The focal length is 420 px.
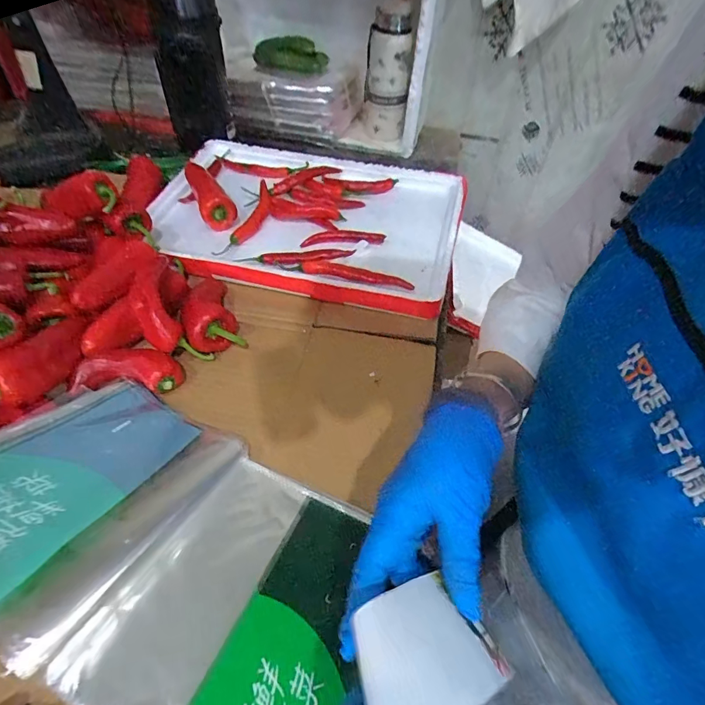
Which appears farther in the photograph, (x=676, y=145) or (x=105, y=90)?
(x=105, y=90)

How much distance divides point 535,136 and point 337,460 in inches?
34.24

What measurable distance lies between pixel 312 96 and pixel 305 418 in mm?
639

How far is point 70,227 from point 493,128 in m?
0.81

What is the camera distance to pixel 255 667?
0.28 metres

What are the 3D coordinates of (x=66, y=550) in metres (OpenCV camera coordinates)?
(-0.208, 0.144, 0.293)

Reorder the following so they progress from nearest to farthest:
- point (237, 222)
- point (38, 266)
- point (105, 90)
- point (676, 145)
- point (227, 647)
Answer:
1. point (676, 145)
2. point (227, 647)
3. point (38, 266)
4. point (237, 222)
5. point (105, 90)

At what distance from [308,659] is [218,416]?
0.23 meters

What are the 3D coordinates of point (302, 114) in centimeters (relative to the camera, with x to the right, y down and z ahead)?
(-9.3, -43.6, 79.6)

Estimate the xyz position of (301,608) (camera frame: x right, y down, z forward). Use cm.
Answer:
(-3.9, 19.3, 30.7)

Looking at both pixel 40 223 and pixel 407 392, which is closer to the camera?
pixel 407 392

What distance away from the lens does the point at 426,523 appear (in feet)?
0.84

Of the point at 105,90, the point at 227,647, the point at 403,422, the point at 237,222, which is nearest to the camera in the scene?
the point at 227,647

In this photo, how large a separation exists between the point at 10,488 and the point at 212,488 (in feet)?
0.48

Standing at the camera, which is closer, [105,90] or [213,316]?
[213,316]

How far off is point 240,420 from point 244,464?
53 mm

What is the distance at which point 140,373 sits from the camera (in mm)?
419

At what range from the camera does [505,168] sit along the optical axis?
38.10 inches

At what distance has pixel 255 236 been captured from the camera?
580mm

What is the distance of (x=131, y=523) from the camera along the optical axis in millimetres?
321

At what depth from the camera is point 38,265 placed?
18.97 inches

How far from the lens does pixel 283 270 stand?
532mm

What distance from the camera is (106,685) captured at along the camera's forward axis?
0.868 feet
